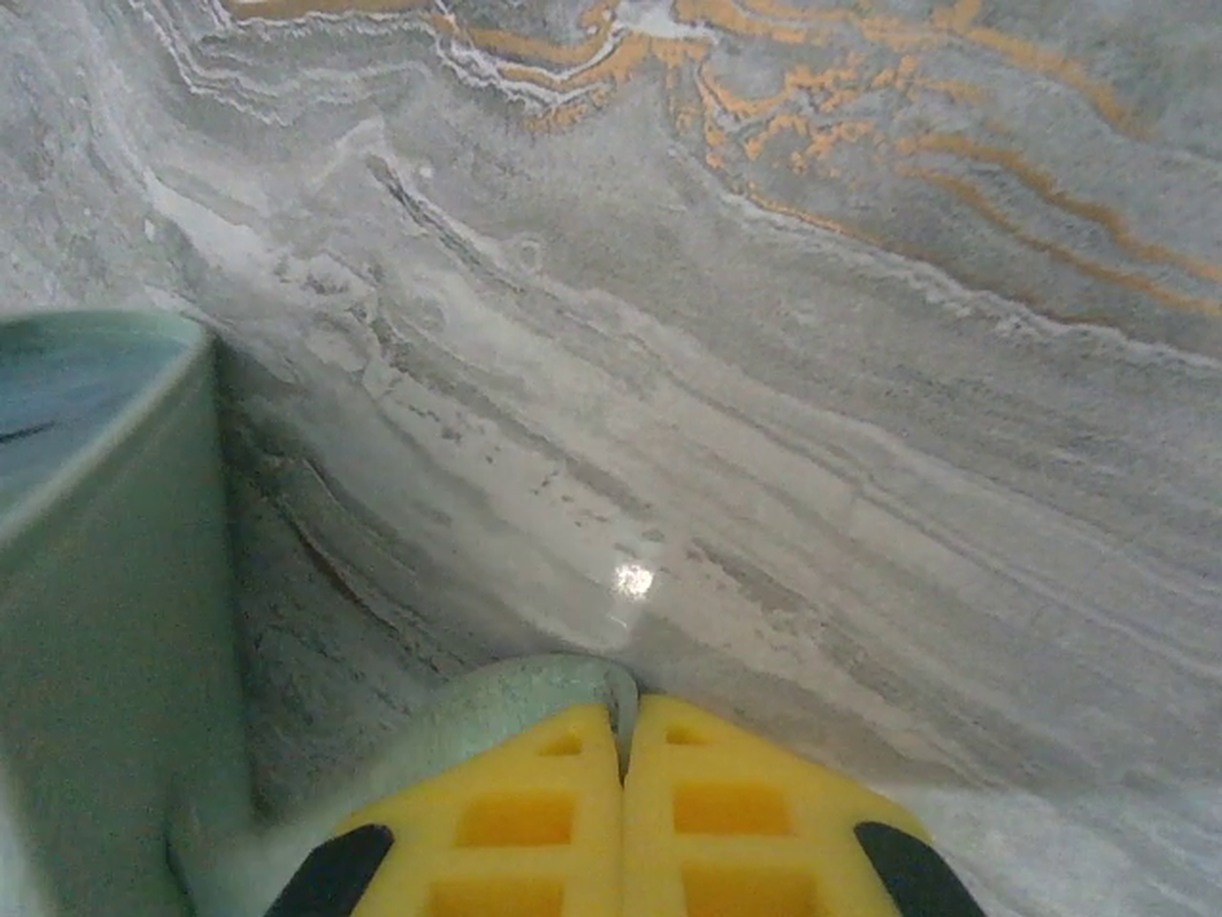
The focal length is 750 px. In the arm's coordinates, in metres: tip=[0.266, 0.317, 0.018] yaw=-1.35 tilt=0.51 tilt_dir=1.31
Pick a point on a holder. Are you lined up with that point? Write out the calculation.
Holder: at (501, 698)
Going straight down, the gripper lands at: (634, 727)
Error right in the picture ≈ -0.019 m
Error up in the picture ≈ 0.000 m
Picture right, in the arm's axes = (cos(yaw), sin(yaw)) = (cos(-1.35), sin(-1.35)) = (0.219, -0.976)
Picture up, in the arm's axes = (-sin(yaw), cos(yaw)) = (0.976, 0.219)
Move = error right · picture right + error up · picture up = -0.019 · (0.219, -0.976) + 0.000 · (0.976, 0.219) = (-0.004, 0.019) m
New position = tip + move = (0.266, 0.317) + (-0.004, 0.019) = (0.262, 0.336) m
Distance to move = √((-0.004)² + 0.019²) = 0.019 m
Lined up (within 0.02 m)? 0.019 < 0.02, so yes
